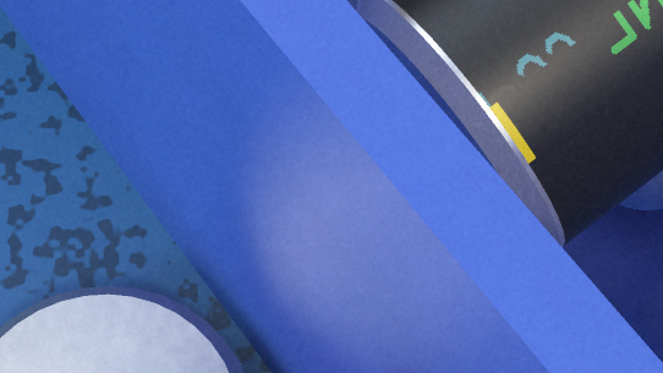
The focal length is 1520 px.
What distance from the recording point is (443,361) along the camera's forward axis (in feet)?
0.87

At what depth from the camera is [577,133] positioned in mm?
284

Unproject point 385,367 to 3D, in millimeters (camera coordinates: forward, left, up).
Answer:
(309, -11, -37)

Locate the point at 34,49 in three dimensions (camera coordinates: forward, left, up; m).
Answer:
(0.490, 0.096, 0.044)

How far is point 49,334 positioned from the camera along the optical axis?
417 mm

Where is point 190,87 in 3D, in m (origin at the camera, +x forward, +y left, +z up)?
(0.316, 0.029, 0.021)

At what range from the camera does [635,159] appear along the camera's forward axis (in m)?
0.29

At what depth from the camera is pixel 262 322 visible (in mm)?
410

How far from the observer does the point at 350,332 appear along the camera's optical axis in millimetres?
319

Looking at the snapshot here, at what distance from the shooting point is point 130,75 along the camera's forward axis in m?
0.37

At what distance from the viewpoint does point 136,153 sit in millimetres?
431

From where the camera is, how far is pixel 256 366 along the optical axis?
449mm
